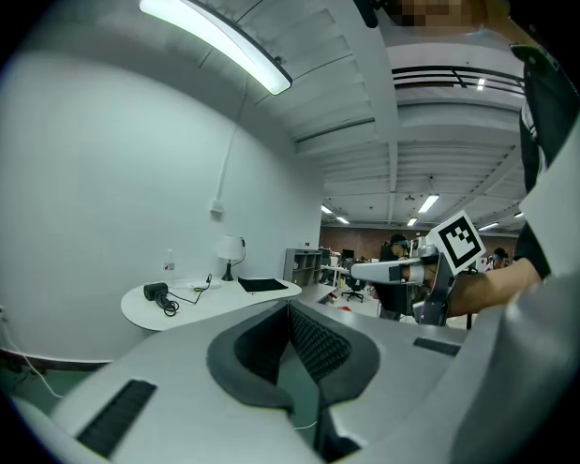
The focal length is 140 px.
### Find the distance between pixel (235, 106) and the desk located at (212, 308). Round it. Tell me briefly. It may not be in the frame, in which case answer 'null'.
Pixel (235, 106) and the desk located at (212, 308) are 1.7 meters apart.

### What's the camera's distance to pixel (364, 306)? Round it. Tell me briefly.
Pixel (364, 306) appears at a camera distance of 3.0 meters.

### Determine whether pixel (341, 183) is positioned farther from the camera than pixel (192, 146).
yes

